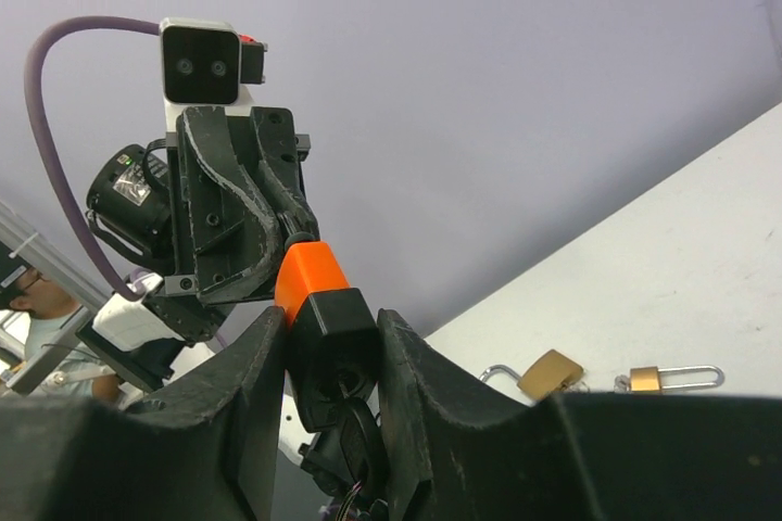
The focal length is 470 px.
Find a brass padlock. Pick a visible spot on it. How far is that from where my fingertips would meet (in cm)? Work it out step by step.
Where the fingertips would meet: at (331, 317), depth ≈ 14.9 cm
Brass padlock: at (553, 371), depth ≈ 57.0 cm
Ahead = object depth - fingertip depth = 57.0 - 14.9 = 42.1 cm
Right of the fingertips ≈ 26.1 cm
Down from the fingertips ≈ 11.8 cm
Distance = √(ahead² + right² + down²) = √(42.1² + 26.1² + 11.8²) = 50.9 cm
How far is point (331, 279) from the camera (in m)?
0.144
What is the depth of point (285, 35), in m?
0.627
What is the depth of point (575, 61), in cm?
66.4
